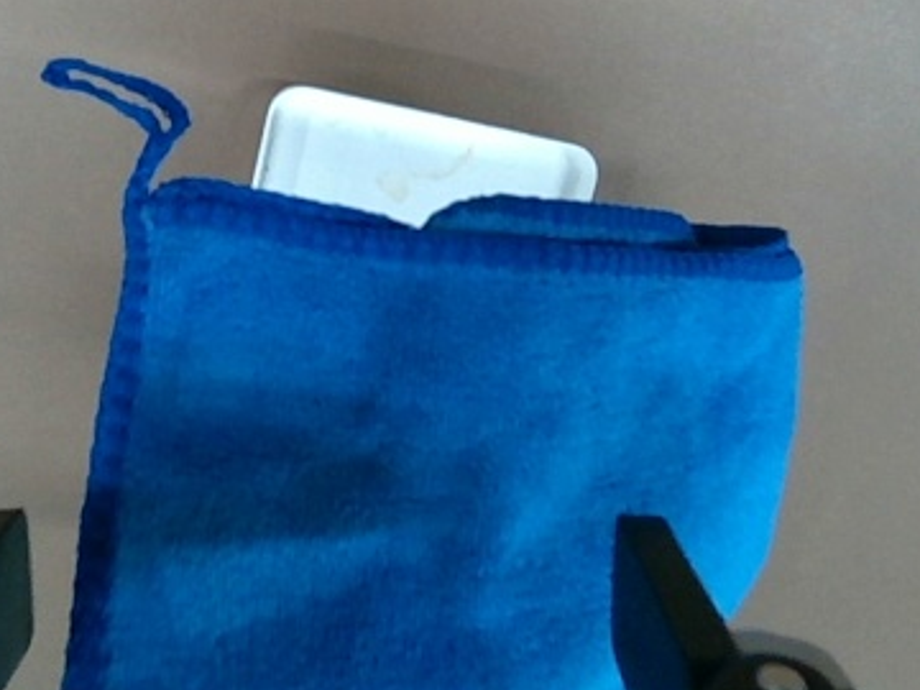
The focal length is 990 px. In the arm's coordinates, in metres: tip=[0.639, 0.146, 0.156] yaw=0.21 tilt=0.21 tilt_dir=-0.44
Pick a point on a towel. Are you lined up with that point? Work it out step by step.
Towel: at (379, 430)
Going straight down, the gripper lands at: (321, 574)
Offset right in the picture: about 0.012 m
Offset up in the picture: about 0.021 m
Picture right, in the arm's axes = (cos(yaw), sin(yaw)) = (cos(0.21), sin(0.21)) = (0.978, 0.208)
Picture up, in the arm's axes = (-sin(yaw), cos(yaw)) = (-0.208, 0.978)
Move = offset right * picture right + offset up * picture up = 0.012 * (0.978, 0.208) + 0.021 * (-0.208, 0.978) = (0.007, 0.023) m
New position = tip + move = (0.639, 0.146) + (0.007, 0.023) = (0.646, 0.169) m
Distance to move = sqrt(0.007^2 + 0.023^2) = 0.024 m
Lined up (within 0.02 m)? 0.024 >= 0.02, so no
